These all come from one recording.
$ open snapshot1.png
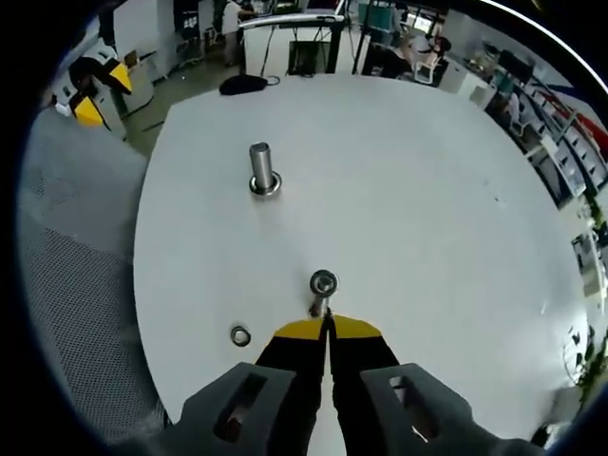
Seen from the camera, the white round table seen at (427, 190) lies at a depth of 255 mm.
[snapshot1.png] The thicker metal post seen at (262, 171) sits 187 mm from the camera.
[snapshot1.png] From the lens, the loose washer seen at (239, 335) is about 151 mm away.
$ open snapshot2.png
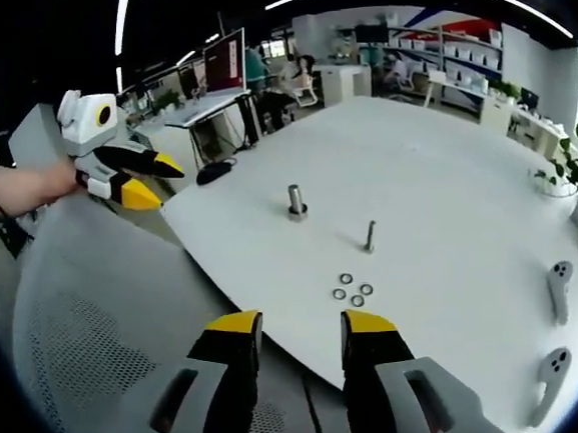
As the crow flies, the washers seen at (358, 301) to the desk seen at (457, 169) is 455 mm.
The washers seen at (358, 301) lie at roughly 253 mm from the camera.
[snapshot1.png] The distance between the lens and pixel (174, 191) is 214 mm.
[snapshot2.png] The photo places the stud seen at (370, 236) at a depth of 287 mm.
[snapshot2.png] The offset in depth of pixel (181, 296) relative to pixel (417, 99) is -2974 mm.
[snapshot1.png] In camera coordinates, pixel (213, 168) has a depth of 235 mm.
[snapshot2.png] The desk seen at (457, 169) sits 419 mm from the camera.
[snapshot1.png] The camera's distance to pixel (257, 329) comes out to 157 mm.
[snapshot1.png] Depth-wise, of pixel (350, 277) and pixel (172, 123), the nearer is pixel (350, 277).
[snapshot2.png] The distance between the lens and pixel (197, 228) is 424 mm.
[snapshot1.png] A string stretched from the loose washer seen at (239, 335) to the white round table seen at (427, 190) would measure 290 mm.
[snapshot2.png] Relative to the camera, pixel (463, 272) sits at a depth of 235 mm.
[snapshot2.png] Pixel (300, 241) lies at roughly 349 mm from the camera.
